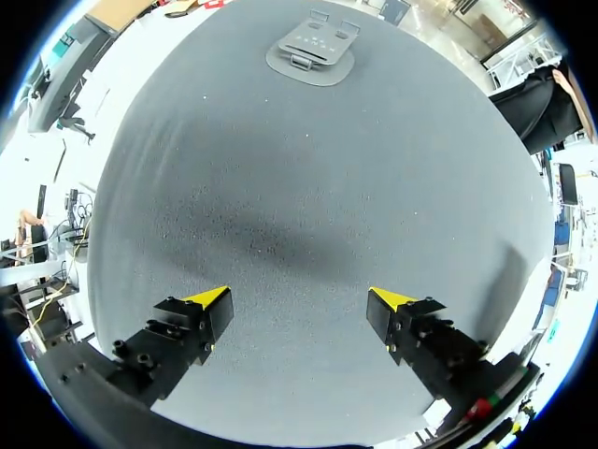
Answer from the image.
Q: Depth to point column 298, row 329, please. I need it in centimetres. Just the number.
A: 14.4
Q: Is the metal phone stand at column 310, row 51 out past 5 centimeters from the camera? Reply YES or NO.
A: YES
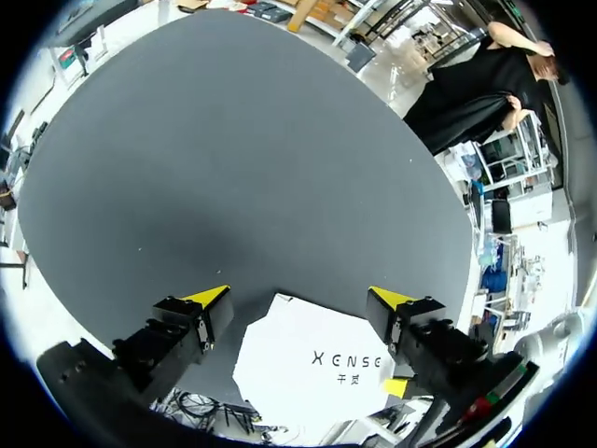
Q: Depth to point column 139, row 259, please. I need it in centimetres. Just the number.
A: 16.5
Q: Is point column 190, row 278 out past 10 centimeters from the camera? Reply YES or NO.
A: YES
